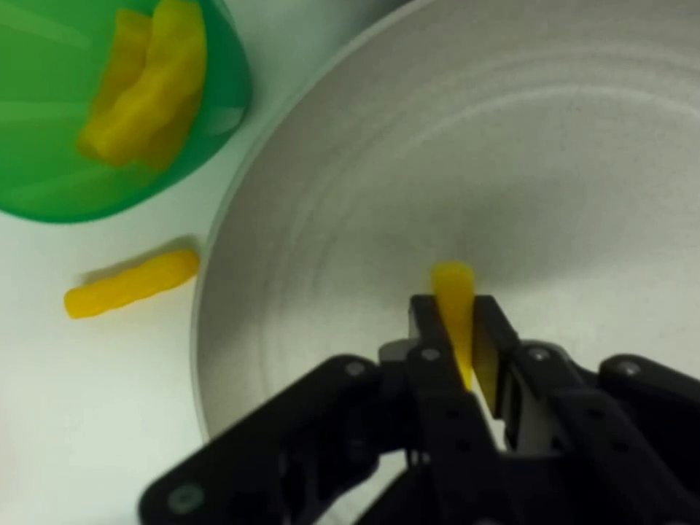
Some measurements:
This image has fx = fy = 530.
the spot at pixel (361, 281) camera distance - 19.5 cm.
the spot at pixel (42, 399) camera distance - 22.8 cm.
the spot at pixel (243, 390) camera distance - 19.1 cm.
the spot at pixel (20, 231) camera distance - 21.1 cm.
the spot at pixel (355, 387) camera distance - 11.4 cm.
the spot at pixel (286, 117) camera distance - 16.0 cm.
